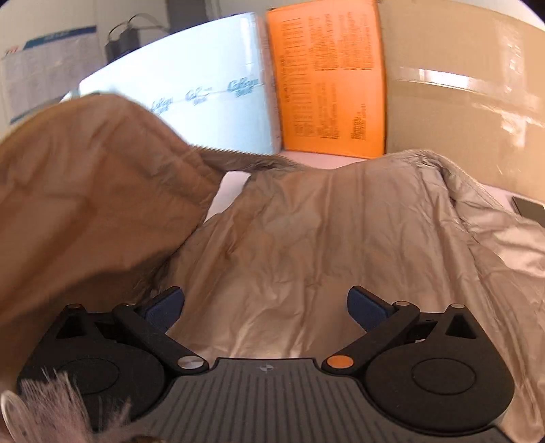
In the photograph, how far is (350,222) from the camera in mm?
223

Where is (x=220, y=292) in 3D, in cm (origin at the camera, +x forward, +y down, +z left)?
(18.1, 4.8, 3.2)

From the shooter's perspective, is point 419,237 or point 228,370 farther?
point 419,237

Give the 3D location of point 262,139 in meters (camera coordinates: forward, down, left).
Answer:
(0.441, -0.159, 0.003)

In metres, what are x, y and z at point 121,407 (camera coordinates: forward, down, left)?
(0.036, 0.037, 0.029)

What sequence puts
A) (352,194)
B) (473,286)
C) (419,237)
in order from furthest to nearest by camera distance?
1. (352,194)
2. (419,237)
3. (473,286)

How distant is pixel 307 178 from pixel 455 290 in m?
0.21

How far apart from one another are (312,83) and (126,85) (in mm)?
384

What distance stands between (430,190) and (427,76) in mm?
181

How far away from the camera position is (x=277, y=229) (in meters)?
0.23

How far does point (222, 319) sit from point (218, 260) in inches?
2.48

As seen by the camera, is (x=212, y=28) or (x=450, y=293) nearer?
(x=450, y=293)

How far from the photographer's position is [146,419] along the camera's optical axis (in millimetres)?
35

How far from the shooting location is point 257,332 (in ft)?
0.48

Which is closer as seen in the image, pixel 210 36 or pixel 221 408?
pixel 221 408

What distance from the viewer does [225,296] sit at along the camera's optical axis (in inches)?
6.93

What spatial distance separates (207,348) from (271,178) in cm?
22.4

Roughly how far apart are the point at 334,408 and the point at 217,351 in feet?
0.38

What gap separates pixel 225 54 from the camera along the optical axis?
0.36 m

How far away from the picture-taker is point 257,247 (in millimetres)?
218

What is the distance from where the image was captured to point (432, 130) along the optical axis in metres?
0.29

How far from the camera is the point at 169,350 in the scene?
0.06 metres

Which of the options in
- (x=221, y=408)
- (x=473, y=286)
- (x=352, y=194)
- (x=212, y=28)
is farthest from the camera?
(x=212, y=28)
